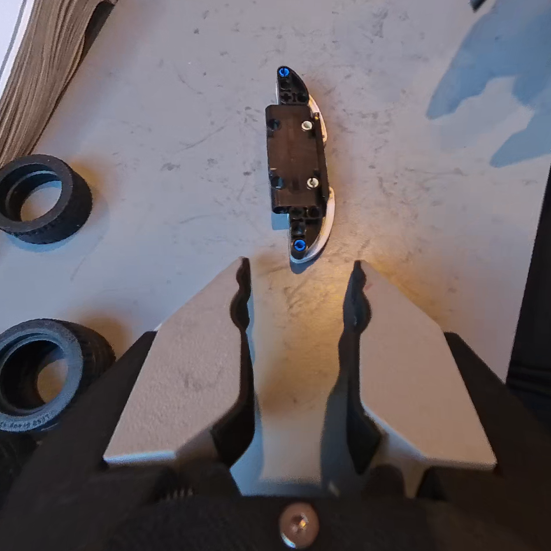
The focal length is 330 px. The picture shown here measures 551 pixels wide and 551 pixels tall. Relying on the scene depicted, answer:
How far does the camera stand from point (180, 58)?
0.206 m

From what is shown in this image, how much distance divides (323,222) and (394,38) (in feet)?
0.423

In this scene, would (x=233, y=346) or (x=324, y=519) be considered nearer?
(x=324, y=519)

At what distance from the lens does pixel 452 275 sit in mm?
149

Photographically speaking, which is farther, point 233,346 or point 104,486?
point 233,346

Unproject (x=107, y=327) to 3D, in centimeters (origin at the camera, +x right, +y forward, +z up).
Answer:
(-7.6, 15.9, -2.5)

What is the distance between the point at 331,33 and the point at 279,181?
4.49 inches

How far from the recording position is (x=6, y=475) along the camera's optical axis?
12.5 cm

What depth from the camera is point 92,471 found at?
0.061m

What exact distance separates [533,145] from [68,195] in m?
0.233

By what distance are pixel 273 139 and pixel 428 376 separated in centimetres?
13.0

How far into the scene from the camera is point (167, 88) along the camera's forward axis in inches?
7.87

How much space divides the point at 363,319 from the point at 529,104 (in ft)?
0.557

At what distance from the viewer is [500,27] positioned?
0.191 metres

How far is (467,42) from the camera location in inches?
7.51

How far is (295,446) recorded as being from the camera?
13.4 cm

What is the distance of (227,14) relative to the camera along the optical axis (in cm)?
21.4

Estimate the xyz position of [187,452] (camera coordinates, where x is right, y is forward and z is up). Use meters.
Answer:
(-0.017, 0.064, -0.034)

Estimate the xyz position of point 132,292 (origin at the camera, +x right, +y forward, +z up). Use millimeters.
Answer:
(-67, 163, -9)

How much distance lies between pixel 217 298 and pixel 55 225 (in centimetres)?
10.6
